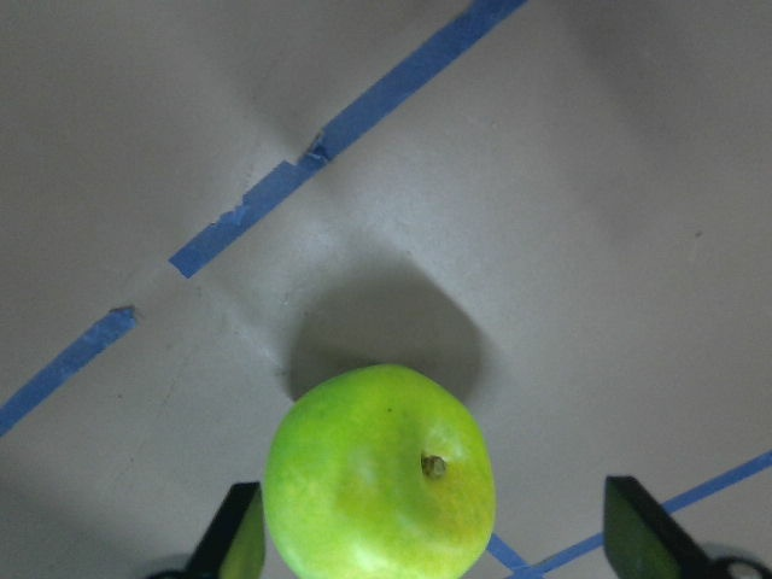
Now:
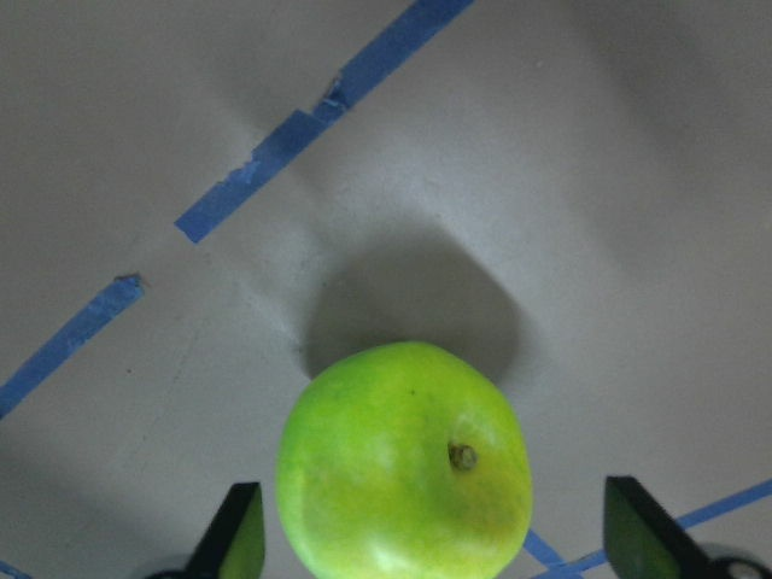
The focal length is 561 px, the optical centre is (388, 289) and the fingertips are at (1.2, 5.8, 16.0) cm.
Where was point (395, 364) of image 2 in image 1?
[373, 385]
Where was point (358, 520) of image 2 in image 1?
[343, 525]
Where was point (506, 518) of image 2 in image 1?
[472, 520]
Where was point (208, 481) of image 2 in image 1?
[192, 500]
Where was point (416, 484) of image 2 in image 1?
[393, 491]
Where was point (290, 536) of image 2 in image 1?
[279, 543]
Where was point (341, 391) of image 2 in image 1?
[326, 410]
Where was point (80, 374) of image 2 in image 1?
[72, 400]
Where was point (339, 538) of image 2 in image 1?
[325, 542]
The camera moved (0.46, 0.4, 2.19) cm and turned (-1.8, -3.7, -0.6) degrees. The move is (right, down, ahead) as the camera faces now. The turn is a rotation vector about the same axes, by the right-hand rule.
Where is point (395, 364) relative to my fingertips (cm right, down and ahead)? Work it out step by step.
In image 1: (373, 385)
Lens distortion: small
Corrected for the turn = (373, 385) rotated by (1.8, 3.7, 0.6) degrees = (408, 367)
Shift in x = 408 - 395 = 13 px
Pixels from centre = 408 - 388 = 20 px
Depth = (focal length * move right - pixels from centre * move ahead) / shift = (561 * 0.46 - 20 * 2.19) / 13 = (258.06 - 43.8) / 13 = 214.26 / 13 = 16.5 cm
Right of the camera = (x - centre x) * depth / focal length = (395 - 388) * 16.5 / 561 = 0.2 cm
Down from the camera = (y - centre y) * depth / focal length = (364 - 289) * 16.5 / 561 = 2.2 cm
From the fingertips = (right, down, depth) - fingertips = (0.2, 2.2, 16.5) - (1.2, 5.8, 16.0) = (-1.0, -3.6, 0.5) cm
If I closed now, would that point be between the fingertips? no
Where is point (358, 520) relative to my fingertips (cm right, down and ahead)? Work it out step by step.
In image 1: (343, 525)
Lens distortion: small
Corrected for the turn = (343, 525) rotated by (1.8, 3.7, 0.6) degrees = (377, 504)
Shift in x = 377 - 358 = 19 px
Pixels from centre = 377 - 388 = -11 px
Depth = (focal length * move right - pixels from centre * move ahead) / shift = (561 * 0.46 - (-11) * 2.19) / 19 = (258.06 - (-24.09)) / 19 = 282.15 / 19 = 14.8 cm
Right of the camera = (x - centre x) * depth / focal length = (358 - 388) * 14.8 / 561 = -0.8 cm
Down from the camera = (y - centre y) * depth / focal length = (520 - 289) * 14.8 / 561 = 6.1 cm
From the fingertips = (right, down, depth) - fingertips = (-0.8, 6.1, 14.8) - (1.2, 5.8, 16.0) = (-2.0, 0.3, -1.2) cm
If I closed now, would that point be between the fingertips? yes
